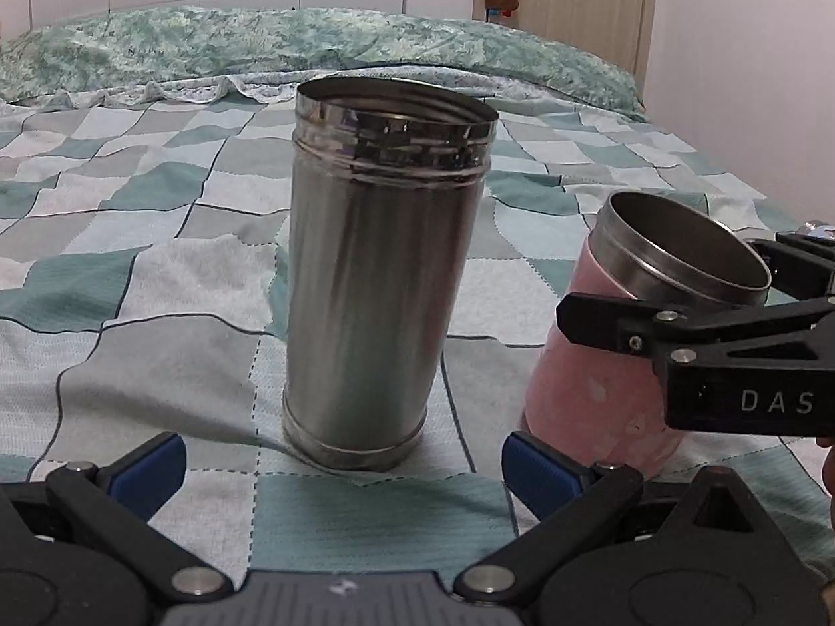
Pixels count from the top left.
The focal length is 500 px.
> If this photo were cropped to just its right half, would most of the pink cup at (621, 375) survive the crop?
Yes.
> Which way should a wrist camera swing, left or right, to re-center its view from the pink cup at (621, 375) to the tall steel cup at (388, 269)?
Left.
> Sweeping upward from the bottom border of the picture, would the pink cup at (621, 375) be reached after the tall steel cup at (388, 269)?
No.
